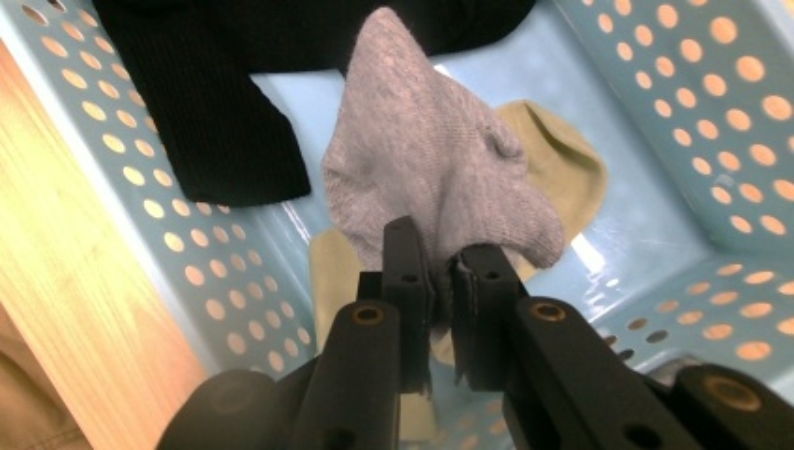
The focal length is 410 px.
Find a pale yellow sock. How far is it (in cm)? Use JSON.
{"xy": [551, 160], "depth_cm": 19.5}
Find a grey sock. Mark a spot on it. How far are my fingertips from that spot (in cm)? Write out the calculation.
Where the fingertips would meet: pixel (428, 248), depth ~ 11.2 cm
Grey sock: pixel (441, 169), depth ~ 10.4 cm
Forward = object depth - fingertip depth = 10.4 - 11.2 = -0.8 cm
Right of the fingertips ~ 0.3 cm
Down from the fingertips ~ -2.1 cm
Straight-line distance = sqrt(forward**2 + right**2 + down**2) = sqrt((-0.8)**2 + 0.3**2 + (-2.1)**2) = 2.3 cm
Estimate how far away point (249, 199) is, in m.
0.204
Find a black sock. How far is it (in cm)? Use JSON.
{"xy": [205, 104], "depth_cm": 19.7}
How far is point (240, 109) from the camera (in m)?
0.203
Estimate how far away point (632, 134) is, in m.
0.196
